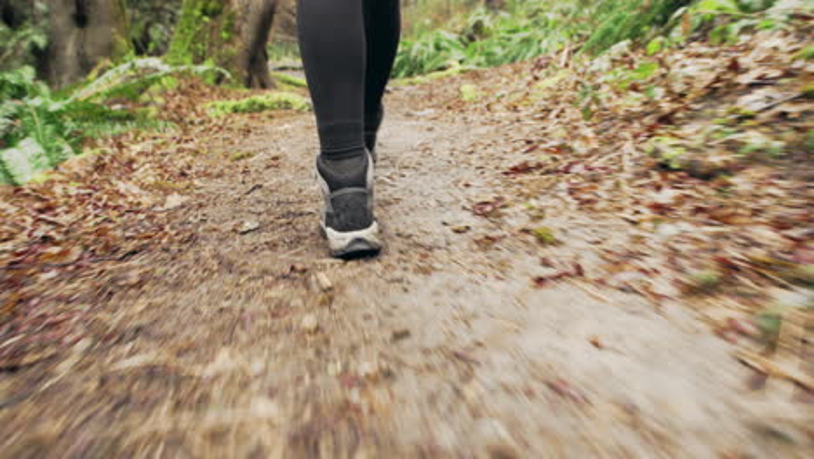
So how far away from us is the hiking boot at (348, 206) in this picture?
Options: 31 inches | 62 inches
31 inches

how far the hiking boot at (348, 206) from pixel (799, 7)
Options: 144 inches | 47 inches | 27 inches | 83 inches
47 inches

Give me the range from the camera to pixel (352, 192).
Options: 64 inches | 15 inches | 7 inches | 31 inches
31 inches

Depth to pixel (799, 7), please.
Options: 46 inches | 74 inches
46 inches

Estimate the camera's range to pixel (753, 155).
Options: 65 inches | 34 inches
34 inches

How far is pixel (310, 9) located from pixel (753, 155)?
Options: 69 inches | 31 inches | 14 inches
31 inches

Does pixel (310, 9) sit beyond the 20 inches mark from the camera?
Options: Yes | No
Yes

